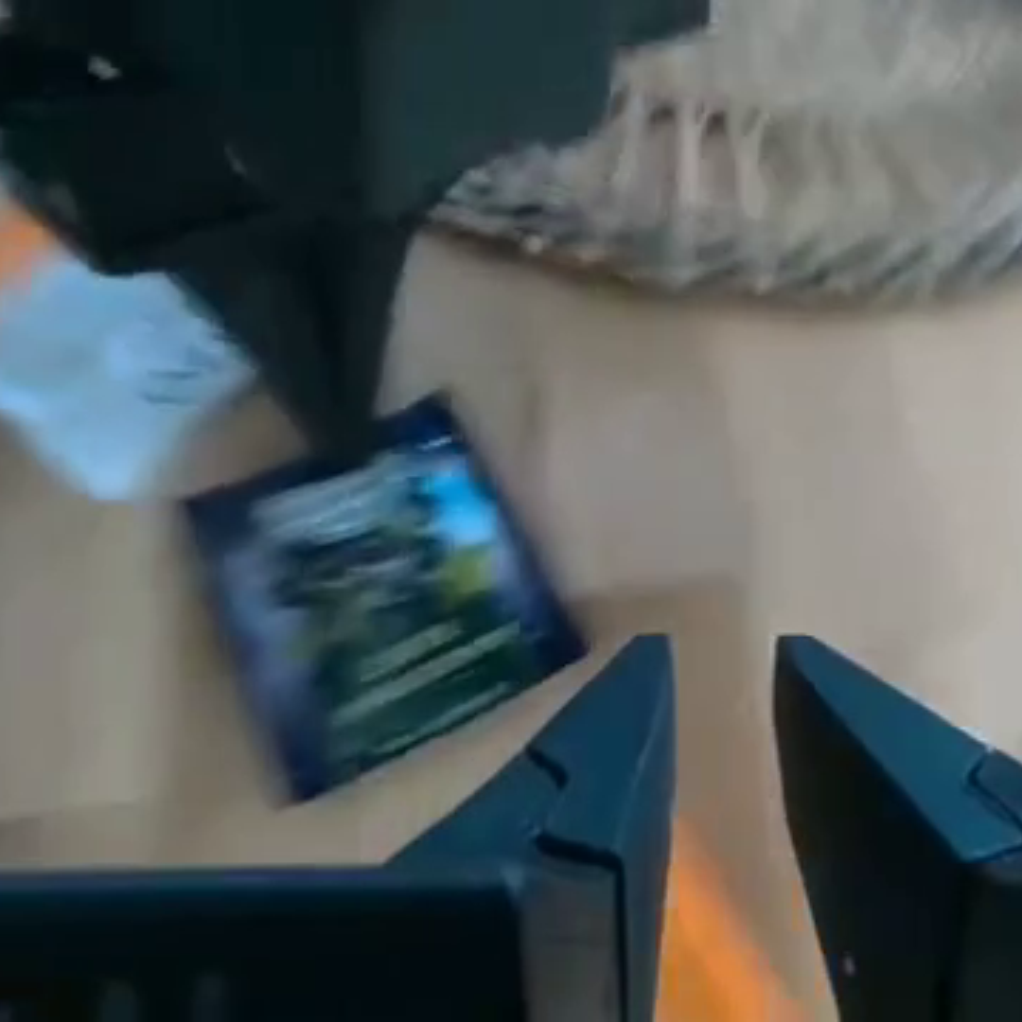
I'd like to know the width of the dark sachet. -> Approximately 64 millimeters
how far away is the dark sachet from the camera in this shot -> Approximately 190 millimeters
